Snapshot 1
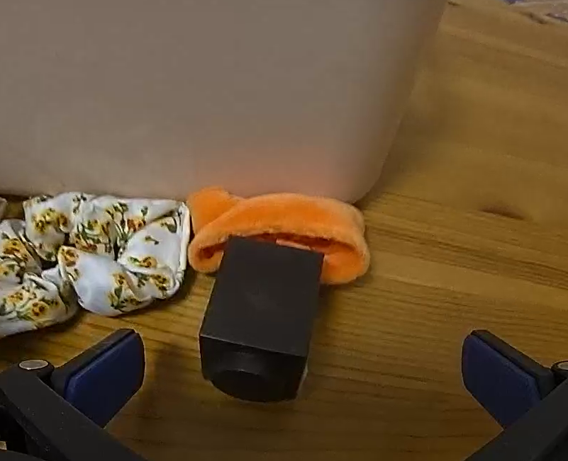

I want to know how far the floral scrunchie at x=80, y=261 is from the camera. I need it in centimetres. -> 17.2
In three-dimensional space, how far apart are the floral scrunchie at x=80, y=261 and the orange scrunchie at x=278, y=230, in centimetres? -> 6.9
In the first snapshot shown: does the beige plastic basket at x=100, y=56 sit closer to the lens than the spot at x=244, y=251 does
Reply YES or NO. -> YES
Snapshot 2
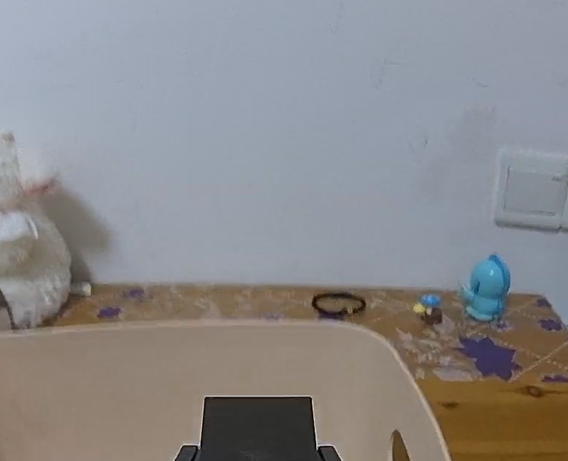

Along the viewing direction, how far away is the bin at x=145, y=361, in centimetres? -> 32.1
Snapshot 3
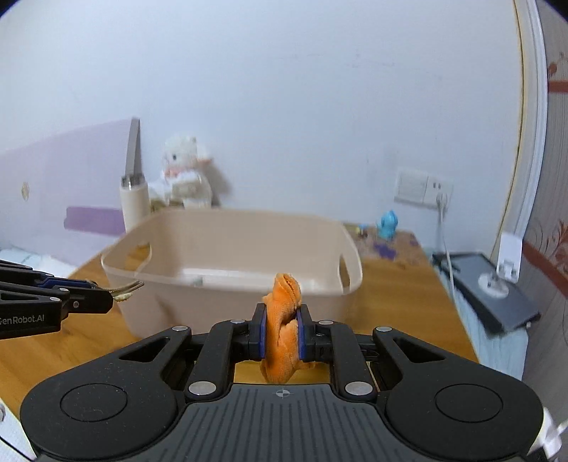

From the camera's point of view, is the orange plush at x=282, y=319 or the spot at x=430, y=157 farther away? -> spot at x=430, y=157
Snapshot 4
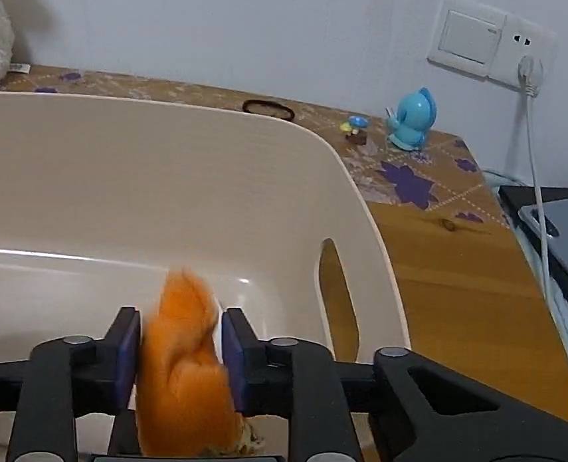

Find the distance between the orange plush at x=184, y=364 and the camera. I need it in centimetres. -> 11.7
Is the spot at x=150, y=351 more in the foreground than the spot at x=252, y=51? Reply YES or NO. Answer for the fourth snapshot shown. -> YES
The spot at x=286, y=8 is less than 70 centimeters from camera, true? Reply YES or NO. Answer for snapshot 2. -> YES
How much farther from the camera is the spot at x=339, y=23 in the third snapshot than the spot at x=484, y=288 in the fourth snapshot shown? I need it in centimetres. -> 9.6
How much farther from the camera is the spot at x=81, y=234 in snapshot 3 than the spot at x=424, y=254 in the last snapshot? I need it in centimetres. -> 36.9
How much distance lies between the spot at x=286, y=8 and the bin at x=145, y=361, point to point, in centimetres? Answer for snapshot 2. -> 41.0
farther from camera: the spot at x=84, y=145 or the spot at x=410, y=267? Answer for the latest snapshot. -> spot at x=410, y=267
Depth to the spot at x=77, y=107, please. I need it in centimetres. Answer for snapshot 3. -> 68.2
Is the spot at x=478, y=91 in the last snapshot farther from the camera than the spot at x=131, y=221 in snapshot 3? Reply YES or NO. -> YES
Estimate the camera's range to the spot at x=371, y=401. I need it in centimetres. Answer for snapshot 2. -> 30.2
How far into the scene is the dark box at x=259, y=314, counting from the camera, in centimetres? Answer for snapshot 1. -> 15.3
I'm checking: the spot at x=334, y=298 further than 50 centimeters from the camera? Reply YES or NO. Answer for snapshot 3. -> NO
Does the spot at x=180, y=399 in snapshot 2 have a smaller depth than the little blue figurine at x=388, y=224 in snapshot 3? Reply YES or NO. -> YES
